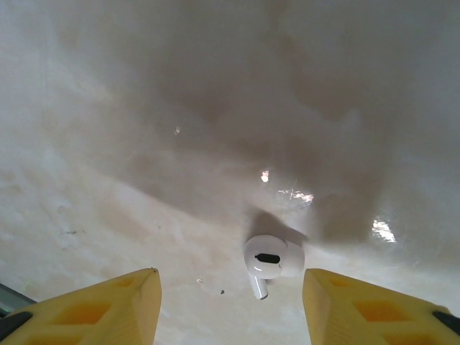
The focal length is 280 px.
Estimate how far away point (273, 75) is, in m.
0.082
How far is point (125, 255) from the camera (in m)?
0.134
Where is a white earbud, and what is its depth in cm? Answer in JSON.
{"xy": [272, 258], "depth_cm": 10.1}
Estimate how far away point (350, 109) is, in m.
0.081
